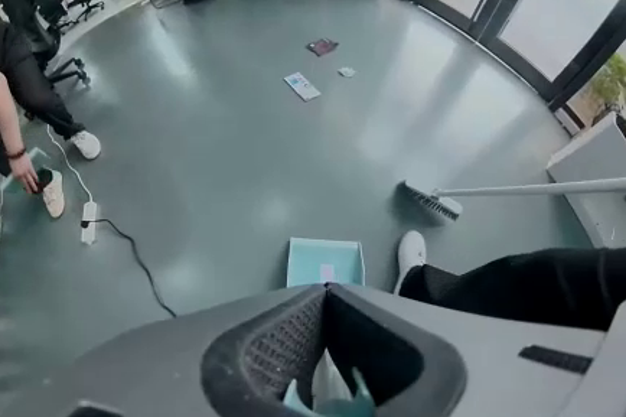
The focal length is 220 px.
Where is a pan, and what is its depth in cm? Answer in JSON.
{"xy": [326, 261], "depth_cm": 72.9}
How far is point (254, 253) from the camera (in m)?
0.74
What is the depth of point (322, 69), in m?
1.17
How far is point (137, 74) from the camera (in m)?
1.11
